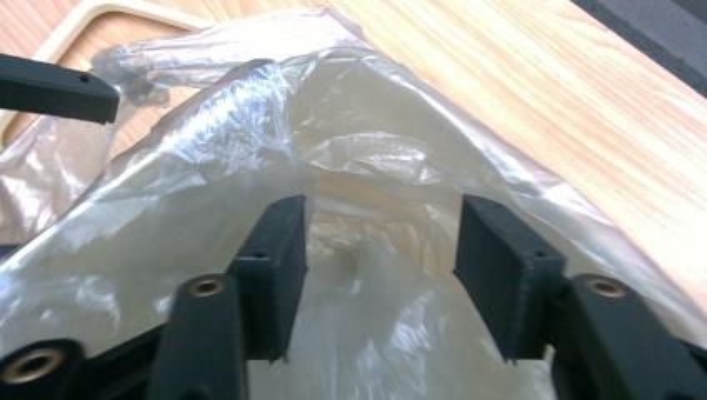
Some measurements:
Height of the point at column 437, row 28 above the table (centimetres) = 0
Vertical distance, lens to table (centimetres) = 24
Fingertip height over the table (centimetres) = 13
